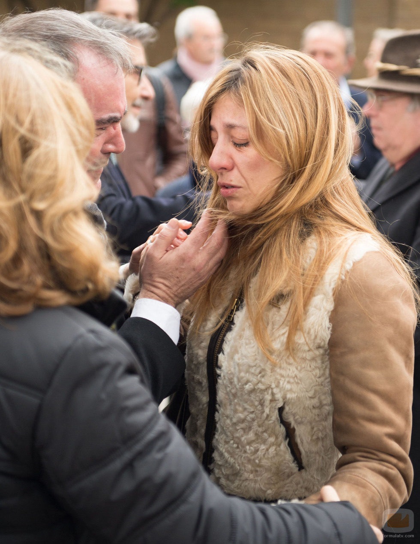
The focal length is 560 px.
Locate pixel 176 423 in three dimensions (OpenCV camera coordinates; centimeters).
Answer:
(-11, 51, 186)

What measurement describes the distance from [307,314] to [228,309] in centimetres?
30

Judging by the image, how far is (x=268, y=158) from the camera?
1.68 metres

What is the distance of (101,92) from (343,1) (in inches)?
290

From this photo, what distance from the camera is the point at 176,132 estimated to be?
4273 millimetres

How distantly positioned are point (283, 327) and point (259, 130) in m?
0.59

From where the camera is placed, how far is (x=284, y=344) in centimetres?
159

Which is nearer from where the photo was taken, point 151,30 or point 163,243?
point 163,243

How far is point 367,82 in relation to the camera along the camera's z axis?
10.1 ft

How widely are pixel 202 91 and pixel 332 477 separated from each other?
2.64 m

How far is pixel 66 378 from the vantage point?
0.91 meters

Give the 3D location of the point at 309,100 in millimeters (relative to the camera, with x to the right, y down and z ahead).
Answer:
(298, -513, 1669)

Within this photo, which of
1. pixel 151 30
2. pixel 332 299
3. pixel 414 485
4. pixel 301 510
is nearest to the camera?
pixel 301 510

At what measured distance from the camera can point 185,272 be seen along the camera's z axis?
5.80ft

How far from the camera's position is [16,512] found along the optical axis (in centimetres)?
95

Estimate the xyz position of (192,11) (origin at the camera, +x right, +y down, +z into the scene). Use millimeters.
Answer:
(-191, -2873, 6133)

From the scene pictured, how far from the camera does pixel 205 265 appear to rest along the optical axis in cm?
179

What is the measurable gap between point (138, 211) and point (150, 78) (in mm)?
1825

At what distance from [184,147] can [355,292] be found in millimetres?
3125

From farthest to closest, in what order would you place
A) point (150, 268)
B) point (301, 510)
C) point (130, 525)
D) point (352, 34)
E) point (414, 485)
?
point (352, 34) → point (414, 485) → point (150, 268) → point (301, 510) → point (130, 525)

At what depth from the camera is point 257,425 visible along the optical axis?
1.64 meters

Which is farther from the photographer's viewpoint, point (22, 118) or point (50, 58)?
point (50, 58)

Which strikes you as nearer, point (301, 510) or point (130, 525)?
point (130, 525)
